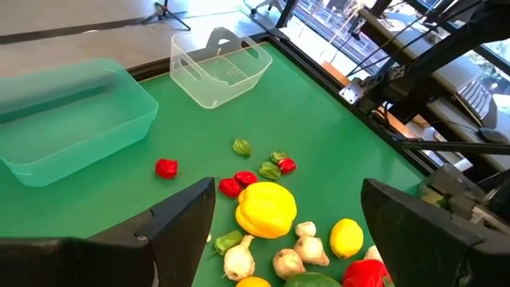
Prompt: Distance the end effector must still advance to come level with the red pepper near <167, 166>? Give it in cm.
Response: 24.9 cm

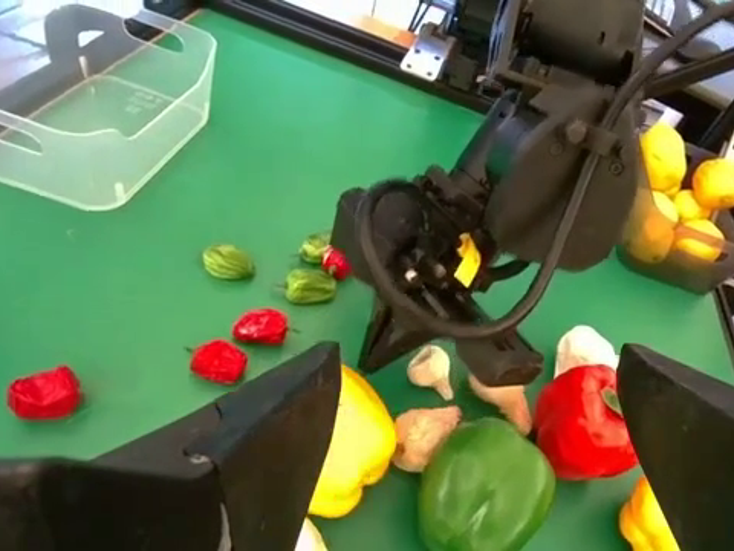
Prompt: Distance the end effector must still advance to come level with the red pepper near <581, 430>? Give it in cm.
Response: 17.1 cm

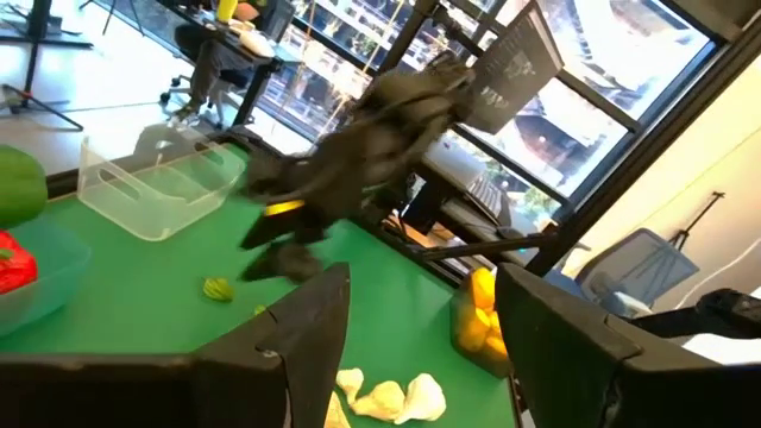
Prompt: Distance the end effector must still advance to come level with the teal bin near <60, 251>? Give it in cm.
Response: 22.6 cm

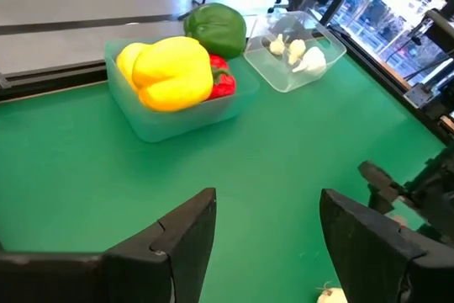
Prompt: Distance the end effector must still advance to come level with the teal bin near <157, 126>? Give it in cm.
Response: 22.0 cm

